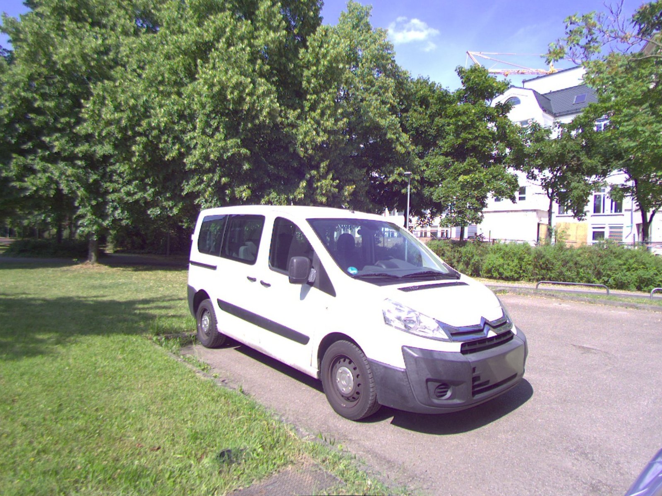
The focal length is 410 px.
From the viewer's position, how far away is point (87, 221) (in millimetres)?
15350

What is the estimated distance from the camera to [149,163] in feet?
44.2

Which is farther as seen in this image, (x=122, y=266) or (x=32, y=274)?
(x=122, y=266)

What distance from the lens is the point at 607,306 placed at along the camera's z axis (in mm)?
10002

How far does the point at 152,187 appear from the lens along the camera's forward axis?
13.9m

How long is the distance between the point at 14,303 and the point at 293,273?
18.7 feet

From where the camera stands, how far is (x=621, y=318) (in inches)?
326

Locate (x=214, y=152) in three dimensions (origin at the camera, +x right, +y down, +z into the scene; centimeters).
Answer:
(-329, -261, 1172)

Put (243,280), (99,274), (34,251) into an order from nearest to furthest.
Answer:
(243,280)
(99,274)
(34,251)

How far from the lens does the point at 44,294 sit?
8964 mm

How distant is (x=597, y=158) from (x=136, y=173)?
57.4 ft

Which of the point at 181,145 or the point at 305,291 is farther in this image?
the point at 181,145

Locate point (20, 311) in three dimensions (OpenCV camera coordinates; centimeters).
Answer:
(-475, 93, 648)

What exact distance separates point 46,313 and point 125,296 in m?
2.73

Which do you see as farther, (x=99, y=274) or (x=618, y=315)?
(x=99, y=274)

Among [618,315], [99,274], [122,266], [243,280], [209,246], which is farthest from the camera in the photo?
[122,266]

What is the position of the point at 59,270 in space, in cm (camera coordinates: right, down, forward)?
(-1032, 81, 1603)

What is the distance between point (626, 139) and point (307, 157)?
13.9 meters

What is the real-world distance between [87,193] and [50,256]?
9.71 m

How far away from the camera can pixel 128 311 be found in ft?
24.0

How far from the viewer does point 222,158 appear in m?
11.9

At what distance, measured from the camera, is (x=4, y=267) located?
658 inches

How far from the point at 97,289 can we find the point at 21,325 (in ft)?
17.7
